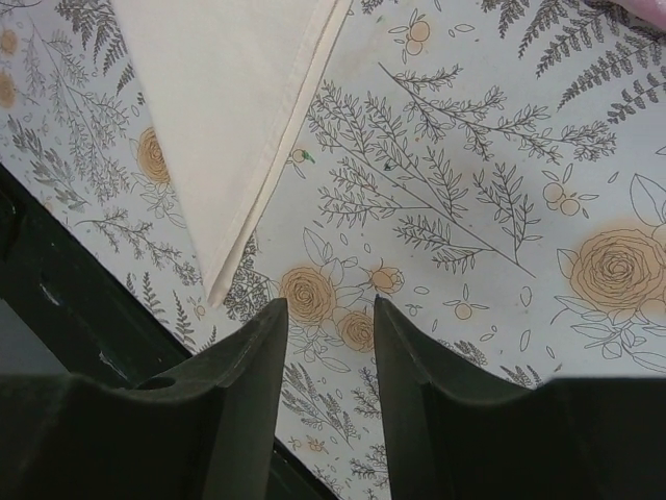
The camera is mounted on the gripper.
The image puts point <246, 300> at a depth of 29 cm.
The range from the camera to point <8, 175> is 37 cm.
Seen from the camera, point <198, 333> lies at a depth of 31 cm.
As for point <283, 344> and point <595, 323>, the farther away is point <595, 323>.
Comparing point <435, 181> with point <351, 381>, the nearer to the camera is point <435, 181>.
As the crow flies, point <8, 175> to point <283, 344> is 37 cm.
A string stretched from point <351, 381> to point <246, 300> would measure 9 cm.
